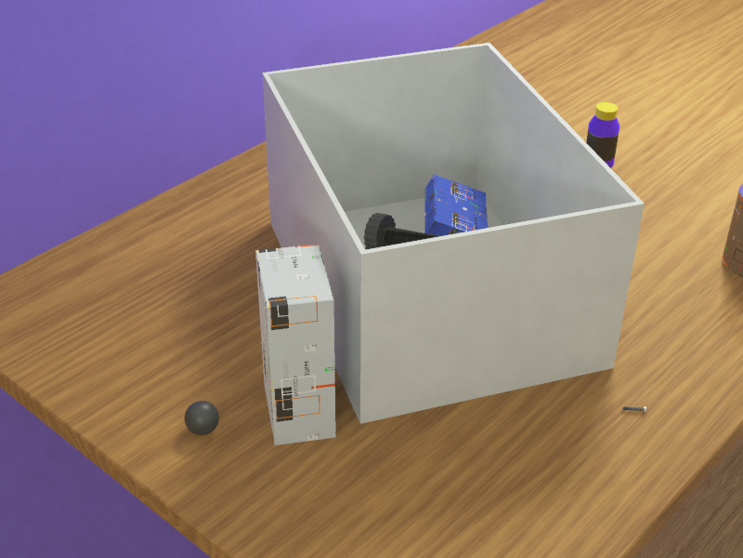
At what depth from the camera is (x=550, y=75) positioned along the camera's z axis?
1.828 metres

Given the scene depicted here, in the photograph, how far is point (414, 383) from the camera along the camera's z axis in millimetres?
1151

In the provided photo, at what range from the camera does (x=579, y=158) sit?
1213 mm

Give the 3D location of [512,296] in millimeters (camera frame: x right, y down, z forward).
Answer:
(144, 18, 1122)

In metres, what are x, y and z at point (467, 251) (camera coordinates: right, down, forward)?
(0.094, -0.027, 1.068)

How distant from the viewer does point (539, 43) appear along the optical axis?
6.334ft

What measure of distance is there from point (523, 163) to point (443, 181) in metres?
0.102

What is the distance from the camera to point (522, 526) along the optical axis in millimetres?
1050

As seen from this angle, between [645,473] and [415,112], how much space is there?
0.569 m

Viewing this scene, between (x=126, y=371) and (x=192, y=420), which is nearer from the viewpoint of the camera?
(x=192, y=420)

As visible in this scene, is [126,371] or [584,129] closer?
[126,371]

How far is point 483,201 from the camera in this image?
1.364 metres

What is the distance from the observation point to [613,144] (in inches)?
61.54

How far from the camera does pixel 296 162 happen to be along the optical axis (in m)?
1.234

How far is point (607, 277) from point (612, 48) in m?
0.881

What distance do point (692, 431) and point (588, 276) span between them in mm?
199

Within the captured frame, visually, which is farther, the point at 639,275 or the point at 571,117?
the point at 571,117

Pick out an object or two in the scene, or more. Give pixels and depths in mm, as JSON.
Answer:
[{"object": "ball", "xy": [202, 418], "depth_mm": 1122}]
